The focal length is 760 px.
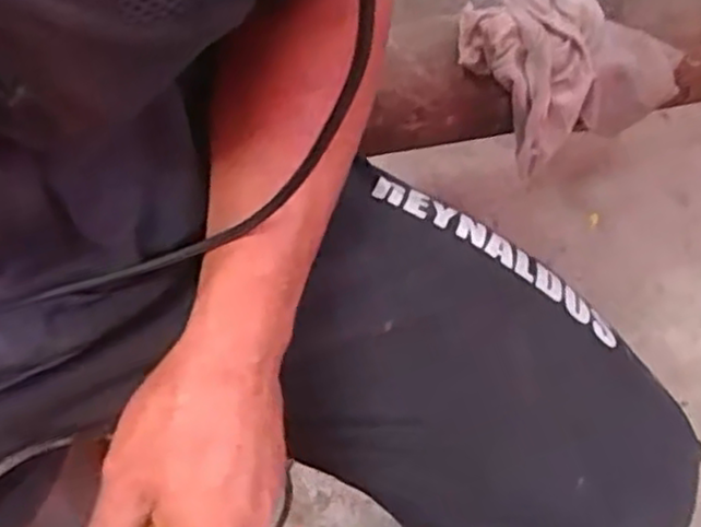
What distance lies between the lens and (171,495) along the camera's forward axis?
330 mm

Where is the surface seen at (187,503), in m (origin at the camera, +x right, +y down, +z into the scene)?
(-0.070, 0.103, 0.328)

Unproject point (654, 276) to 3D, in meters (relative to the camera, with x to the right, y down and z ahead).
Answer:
(0.342, 0.014, 0.854)

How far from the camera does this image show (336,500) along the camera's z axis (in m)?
0.745

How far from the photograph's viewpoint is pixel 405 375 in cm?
44.2

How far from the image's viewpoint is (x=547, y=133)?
2.110 ft

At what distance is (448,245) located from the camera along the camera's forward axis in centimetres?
46.4

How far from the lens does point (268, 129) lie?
395 millimetres

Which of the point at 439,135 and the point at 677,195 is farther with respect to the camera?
the point at 677,195

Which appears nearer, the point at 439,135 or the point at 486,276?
the point at 486,276

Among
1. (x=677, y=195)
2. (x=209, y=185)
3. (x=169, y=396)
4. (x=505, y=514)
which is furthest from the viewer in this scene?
(x=677, y=195)

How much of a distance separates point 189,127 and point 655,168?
681 millimetres

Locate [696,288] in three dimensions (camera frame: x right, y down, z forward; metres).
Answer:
(0.385, 0.027, 0.847)

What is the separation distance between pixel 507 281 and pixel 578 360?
6.2 centimetres

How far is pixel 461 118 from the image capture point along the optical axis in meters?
0.697

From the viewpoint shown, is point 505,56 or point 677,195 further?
point 677,195

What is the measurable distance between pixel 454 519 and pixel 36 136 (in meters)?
0.327

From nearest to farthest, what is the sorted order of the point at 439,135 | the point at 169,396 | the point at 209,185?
the point at 169,396
the point at 209,185
the point at 439,135

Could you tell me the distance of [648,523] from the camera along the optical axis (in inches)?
17.21

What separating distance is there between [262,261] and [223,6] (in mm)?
137

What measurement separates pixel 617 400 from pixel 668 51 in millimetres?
361

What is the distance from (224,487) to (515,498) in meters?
0.192

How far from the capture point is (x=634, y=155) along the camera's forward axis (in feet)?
3.018
